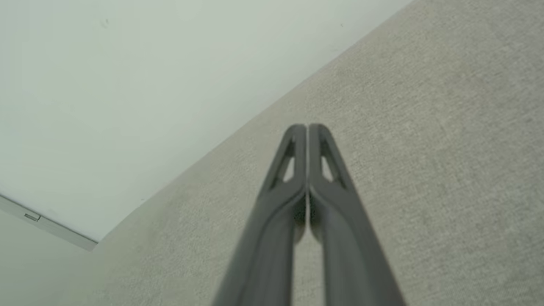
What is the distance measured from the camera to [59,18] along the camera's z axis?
664mm

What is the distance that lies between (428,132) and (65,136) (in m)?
0.861

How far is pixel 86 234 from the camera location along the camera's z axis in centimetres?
115.2

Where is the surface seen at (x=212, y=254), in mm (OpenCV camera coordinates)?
(-56, 95, 360)

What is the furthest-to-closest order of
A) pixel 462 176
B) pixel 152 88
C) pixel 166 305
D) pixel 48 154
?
pixel 48 154, pixel 152 88, pixel 166 305, pixel 462 176

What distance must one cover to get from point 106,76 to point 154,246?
16.44 inches

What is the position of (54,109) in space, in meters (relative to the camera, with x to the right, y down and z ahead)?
(-0.474, -0.098, 0.816)

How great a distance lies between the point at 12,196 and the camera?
105.2 cm

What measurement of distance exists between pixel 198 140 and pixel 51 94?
1.057ft

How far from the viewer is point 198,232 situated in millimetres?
410

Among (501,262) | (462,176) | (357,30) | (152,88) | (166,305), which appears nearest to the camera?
(501,262)

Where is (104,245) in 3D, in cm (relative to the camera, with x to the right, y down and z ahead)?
(-30.5, 16.6, 70.1)

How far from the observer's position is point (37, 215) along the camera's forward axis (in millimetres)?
1092

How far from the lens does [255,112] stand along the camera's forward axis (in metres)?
0.751

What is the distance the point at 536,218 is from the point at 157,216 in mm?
488

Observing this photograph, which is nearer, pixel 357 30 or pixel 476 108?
pixel 476 108

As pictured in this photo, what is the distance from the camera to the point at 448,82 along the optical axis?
0.836 feet

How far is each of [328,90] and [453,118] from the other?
0.178 meters

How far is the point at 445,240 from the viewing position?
19.4 centimetres

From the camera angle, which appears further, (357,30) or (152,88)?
(152,88)

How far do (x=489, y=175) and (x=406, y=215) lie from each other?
0.054m

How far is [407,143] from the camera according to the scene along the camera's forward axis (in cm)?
25.0

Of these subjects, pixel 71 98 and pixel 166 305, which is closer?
pixel 166 305
